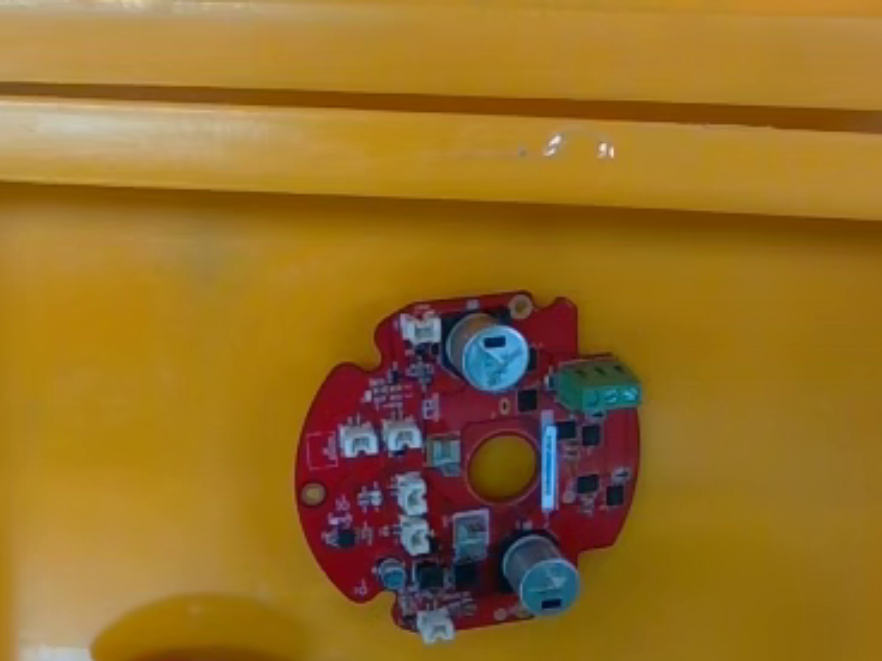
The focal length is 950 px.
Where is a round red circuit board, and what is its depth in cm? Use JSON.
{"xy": [355, 451], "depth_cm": 23.2}
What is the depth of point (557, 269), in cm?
23.6
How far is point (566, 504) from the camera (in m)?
0.250
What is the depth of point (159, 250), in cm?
23.7
